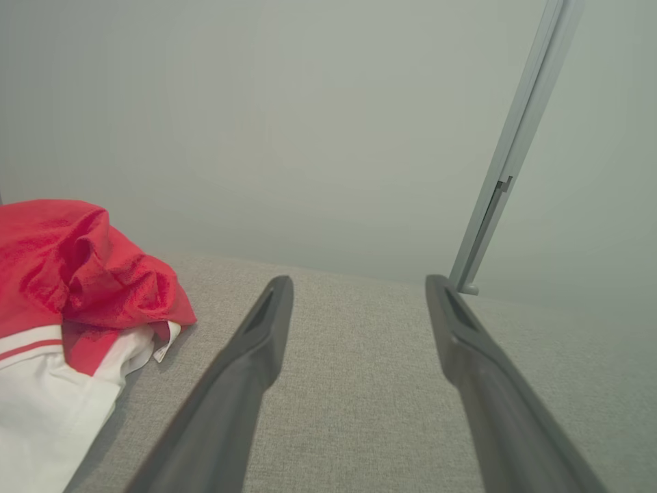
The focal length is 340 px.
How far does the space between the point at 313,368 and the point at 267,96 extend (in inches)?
20.28

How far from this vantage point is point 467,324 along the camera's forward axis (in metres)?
0.082

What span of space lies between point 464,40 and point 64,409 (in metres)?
0.700

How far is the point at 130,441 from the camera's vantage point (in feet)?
0.669

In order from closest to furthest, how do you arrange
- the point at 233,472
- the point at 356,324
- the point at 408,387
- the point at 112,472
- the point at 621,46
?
1. the point at 233,472
2. the point at 112,472
3. the point at 408,387
4. the point at 356,324
5. the point at 621,46

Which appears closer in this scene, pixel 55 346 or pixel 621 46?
pixel 55 346

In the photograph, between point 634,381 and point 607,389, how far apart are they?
5.2 cm

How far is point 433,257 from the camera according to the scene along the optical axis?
2.419ft

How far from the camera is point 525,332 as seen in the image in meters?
0.373

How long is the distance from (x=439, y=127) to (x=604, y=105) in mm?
328

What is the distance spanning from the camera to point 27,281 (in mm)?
213

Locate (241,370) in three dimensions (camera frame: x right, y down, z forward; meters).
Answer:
(-0.018, 0.026, 0.073)

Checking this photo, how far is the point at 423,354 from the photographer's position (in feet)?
1.003

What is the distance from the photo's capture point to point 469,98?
1.995ft

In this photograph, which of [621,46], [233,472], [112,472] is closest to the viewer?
[233,472]

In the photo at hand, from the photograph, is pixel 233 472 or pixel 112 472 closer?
pixel 233 472

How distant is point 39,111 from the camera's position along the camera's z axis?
649 mm

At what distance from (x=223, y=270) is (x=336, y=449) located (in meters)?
0.263

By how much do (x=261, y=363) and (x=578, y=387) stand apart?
13.72 inches

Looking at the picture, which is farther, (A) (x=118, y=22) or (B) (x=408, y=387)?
(A) (x=118, y=22)

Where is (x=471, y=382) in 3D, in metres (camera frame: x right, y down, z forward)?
(0.030, 0.029, 0.067)

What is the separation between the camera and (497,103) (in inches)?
23.95

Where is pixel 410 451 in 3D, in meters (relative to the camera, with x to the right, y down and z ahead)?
(0.055, 0.138, 0.214)
